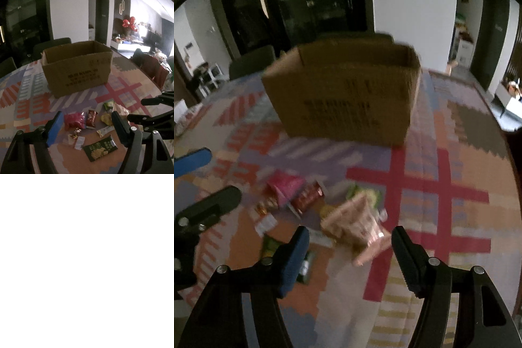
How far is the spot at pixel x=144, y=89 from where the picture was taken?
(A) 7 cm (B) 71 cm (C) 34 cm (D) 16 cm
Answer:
C
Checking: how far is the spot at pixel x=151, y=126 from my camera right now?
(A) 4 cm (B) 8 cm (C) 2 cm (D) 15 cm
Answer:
B
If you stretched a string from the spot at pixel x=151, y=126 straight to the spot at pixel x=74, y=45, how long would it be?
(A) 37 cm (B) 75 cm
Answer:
A
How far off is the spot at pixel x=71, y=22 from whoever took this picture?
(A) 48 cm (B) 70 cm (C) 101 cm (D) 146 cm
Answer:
C
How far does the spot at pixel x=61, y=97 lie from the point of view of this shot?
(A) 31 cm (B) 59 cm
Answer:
A
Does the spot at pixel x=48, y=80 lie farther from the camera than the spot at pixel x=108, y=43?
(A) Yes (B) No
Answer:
B
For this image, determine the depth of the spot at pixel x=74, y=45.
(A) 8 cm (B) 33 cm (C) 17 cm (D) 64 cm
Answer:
B
